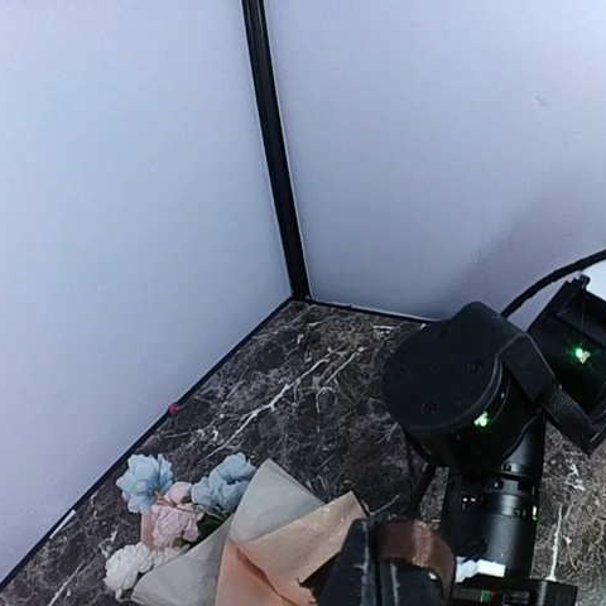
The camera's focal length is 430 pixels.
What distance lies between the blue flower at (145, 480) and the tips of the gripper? 15.5 in
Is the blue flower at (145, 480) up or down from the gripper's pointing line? down
